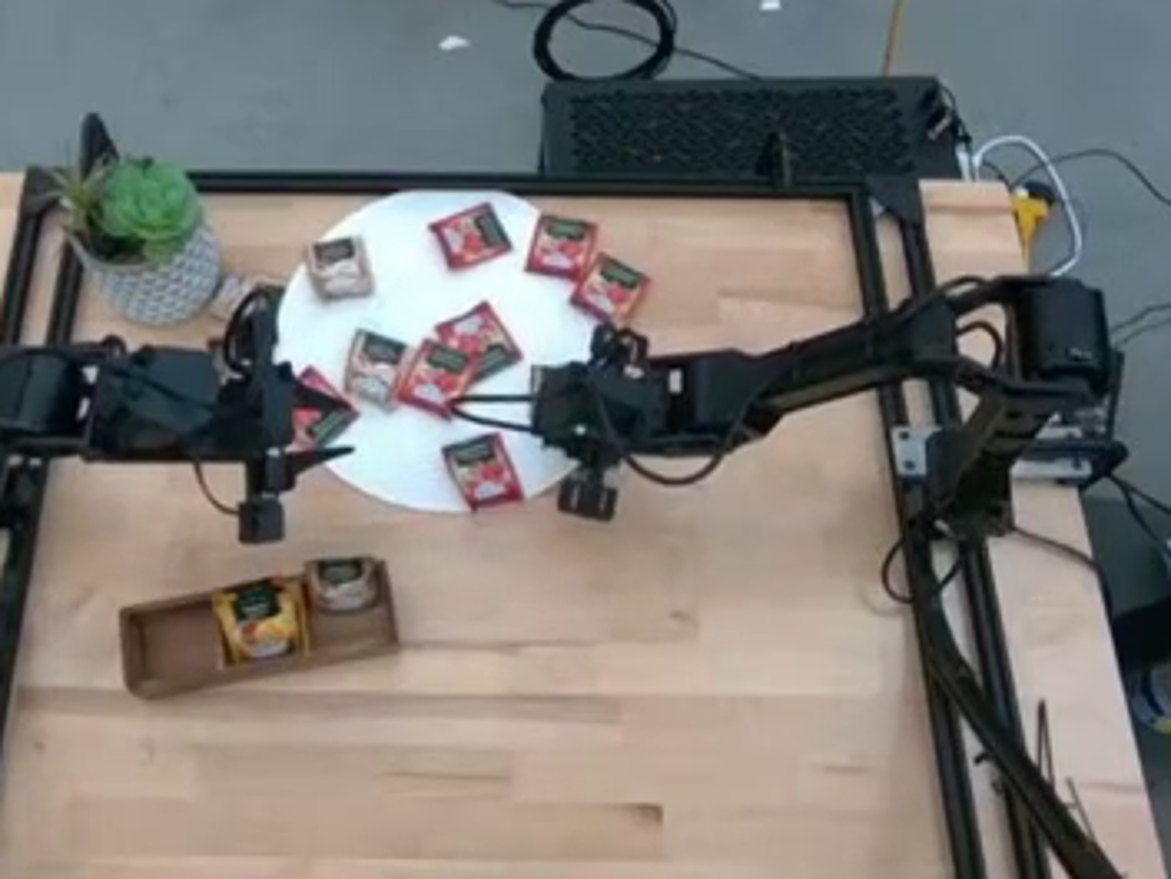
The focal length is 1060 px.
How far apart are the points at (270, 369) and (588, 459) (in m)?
0.358
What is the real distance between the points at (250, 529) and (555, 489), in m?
0.308
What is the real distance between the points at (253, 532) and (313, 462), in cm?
7.6
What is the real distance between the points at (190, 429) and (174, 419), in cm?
8.3
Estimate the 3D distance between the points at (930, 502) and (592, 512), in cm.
29.3
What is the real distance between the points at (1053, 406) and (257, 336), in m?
0.565
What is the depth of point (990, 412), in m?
0.796
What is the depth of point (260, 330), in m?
0.828
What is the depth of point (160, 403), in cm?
70.3
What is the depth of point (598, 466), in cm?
98.6
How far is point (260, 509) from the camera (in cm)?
80.0
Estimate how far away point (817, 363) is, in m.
0.760
